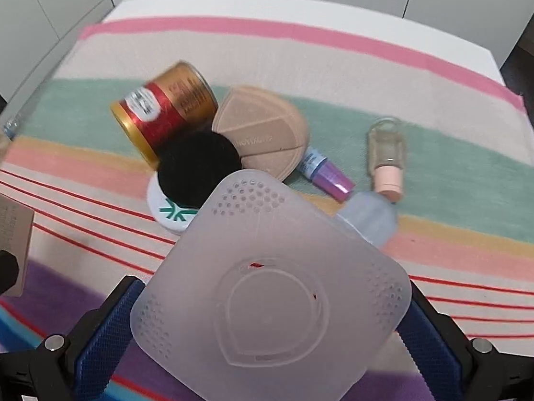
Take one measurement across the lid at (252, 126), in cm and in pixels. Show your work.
True size ≈ 6.2 cm
Opposite edges: (219, 108), (303, 154)
Size in pixels = √((303 − 219)² + (154 − 108)²) = 96 px
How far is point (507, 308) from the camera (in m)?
0.160
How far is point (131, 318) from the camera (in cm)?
9.2
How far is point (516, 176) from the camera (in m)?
0.206
